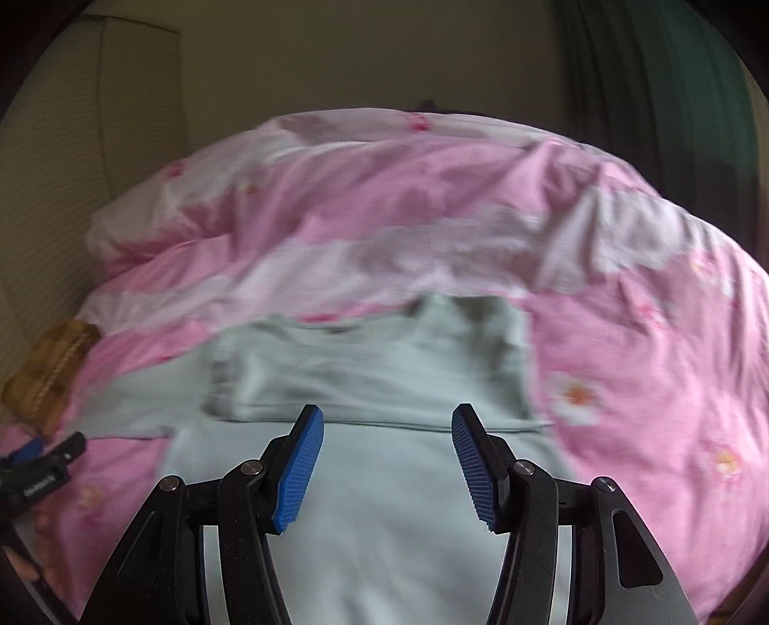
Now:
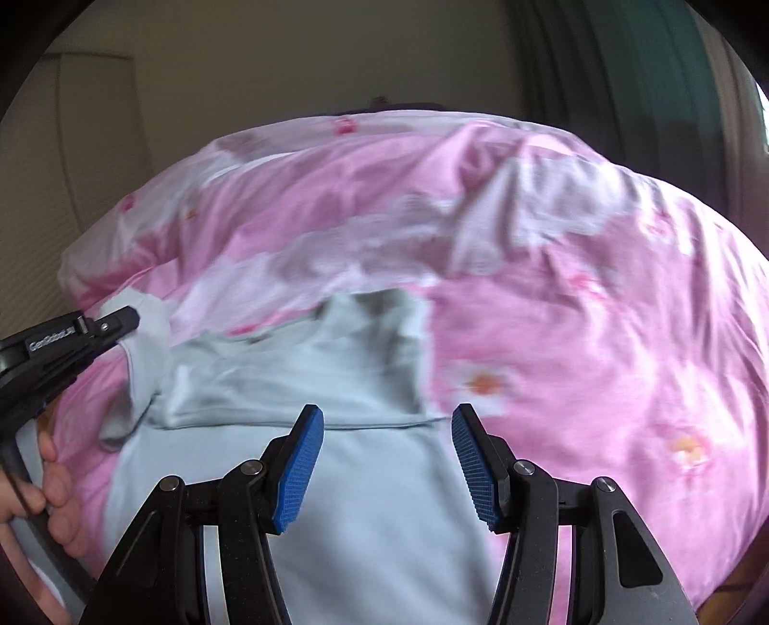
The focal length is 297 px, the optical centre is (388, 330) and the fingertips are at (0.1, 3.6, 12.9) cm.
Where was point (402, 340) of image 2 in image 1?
[508, 348]
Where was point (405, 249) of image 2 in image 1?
[495, 258]
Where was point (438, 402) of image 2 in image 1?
[545, 410]
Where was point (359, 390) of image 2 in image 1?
[465, 393]
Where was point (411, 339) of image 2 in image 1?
[516, 348]
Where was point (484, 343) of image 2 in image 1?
[575, 358]
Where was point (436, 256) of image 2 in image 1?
[526, 270]
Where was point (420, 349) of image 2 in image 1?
[524, 359]
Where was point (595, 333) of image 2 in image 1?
[659, 358]
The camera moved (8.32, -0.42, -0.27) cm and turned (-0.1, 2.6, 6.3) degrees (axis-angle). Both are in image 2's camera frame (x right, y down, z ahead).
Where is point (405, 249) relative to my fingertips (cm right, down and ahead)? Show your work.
Match in image 1: (495, 258)
Lens distortion: too large to triangulate
Estimated depth ≈ 34.6 cm
Right of the camera ≈ 2.0 cm
Down from the camera ≈ -9.7 cm
Offset = (right, down, depth) - fingertips = (2.0, -9.7, 34.6) - (0.1, 3.6, 12.9) = (1.9, -13.3, 21.7) cm
Between the fingers? no
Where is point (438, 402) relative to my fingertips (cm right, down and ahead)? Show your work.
Match in image 1: (545, 410)
Lens distortion: too large to triangulate
Estimated depth ≈ 21.8 cm
Right of the camera ≈ 3.8 cm
Down from the camera ≈ 5.4 cm
Offset = (right, down, depth) - fingertips = (3.8, 5.4, 21.8) - (0.1, 3.6, 12.9) = (3.7, 1.8, 8.9) cm
Between the fingers? no
